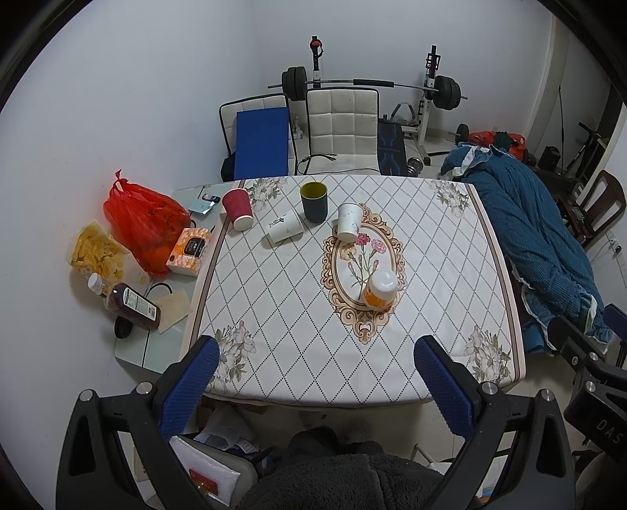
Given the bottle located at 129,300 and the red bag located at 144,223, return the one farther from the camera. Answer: I'd go with the red bag.
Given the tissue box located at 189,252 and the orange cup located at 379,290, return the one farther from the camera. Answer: I'd go with the tissue box.
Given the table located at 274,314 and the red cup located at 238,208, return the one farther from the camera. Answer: I'd go with the red cup.
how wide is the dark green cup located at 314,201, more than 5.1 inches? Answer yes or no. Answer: No
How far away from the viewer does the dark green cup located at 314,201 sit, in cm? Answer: About 58.7 centimeters from the camera.
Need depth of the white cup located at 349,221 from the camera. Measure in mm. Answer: About 592 millimeters.
